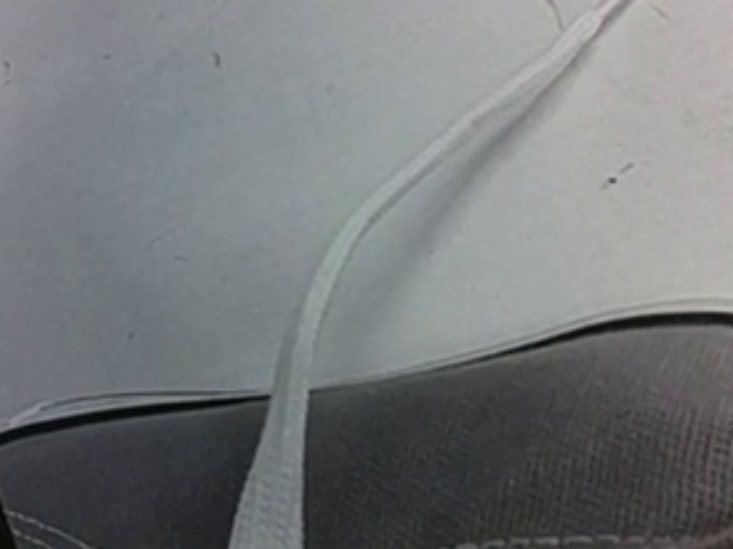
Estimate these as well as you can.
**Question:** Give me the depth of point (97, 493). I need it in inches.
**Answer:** 5

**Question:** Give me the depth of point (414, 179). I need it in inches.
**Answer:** 6

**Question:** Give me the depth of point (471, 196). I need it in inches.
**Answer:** 6

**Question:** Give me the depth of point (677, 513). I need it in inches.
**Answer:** 3

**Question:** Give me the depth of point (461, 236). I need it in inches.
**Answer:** 6

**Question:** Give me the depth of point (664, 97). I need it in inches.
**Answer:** 5

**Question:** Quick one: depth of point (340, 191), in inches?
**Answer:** 6

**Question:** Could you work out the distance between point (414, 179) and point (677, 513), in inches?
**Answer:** 4

